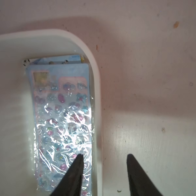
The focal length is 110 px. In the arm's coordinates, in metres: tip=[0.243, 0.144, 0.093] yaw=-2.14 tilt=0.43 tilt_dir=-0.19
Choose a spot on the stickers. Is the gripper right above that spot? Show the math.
Stickers: pixel (63, 118)
Going straight down, the gripper lands at: (114, 127)
Gap right in the picture: about -0.084 m
Gap up in the picture: about 0.010 m
Picture right, in the arm's axes = (cos(yaw), sin(yaw)) = (cos(-2.14), sin(-2.14)) = (-0.539, -0.842)
Picture up, in the arm's axes = (-sin(yaw), cos(yaw)) = (0.842, -0.539)
Move = gap right * picture right + gap up * picture up = -0.084 * (-0.539, -0.842) + 0.010 * (0.842, -0.539) = (0.054, 0.065) m
Goal = tip + move = (0.243, 0.144) + (0.054, 0.065) = (0.297, 0.209) m
Distance to move = sqrt(0.054^2 + 0.065^2) = 0.085 m
Lined up (within 0.02 m)? 0.085 >= 0.02, so no
